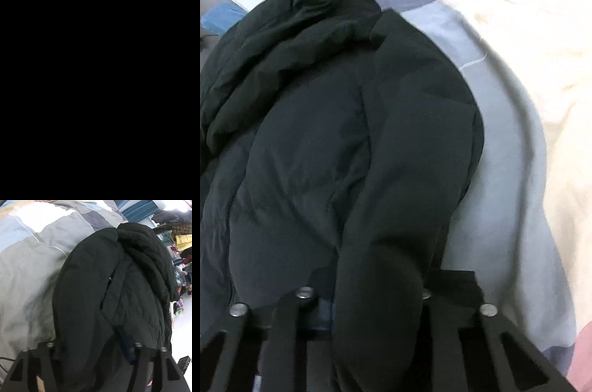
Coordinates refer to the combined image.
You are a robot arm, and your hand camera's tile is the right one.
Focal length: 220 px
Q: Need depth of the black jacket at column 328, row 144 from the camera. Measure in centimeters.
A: 17.3
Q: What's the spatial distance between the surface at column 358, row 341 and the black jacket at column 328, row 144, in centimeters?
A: 15.1
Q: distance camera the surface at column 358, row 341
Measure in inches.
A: 2.4
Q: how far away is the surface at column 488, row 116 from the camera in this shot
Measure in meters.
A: 0.163
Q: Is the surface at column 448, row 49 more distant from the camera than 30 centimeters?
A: no
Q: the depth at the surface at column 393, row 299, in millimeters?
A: 73
